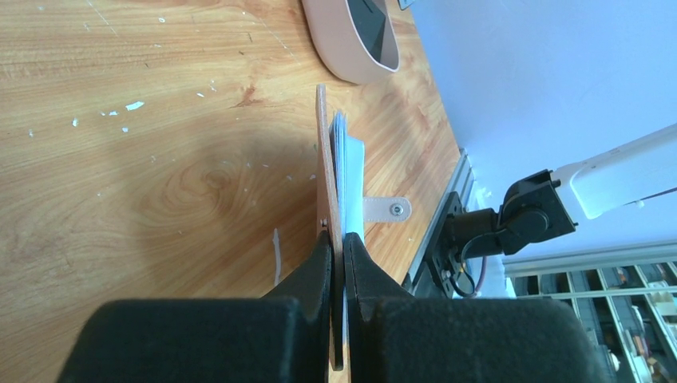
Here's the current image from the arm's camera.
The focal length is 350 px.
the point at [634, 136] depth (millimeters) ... 608
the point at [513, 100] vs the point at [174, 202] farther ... point at [513, 100]
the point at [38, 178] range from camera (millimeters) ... 118
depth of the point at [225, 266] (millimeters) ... 173
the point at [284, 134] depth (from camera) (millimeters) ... 236
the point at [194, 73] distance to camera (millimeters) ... 184
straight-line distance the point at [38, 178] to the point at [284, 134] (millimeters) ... 140
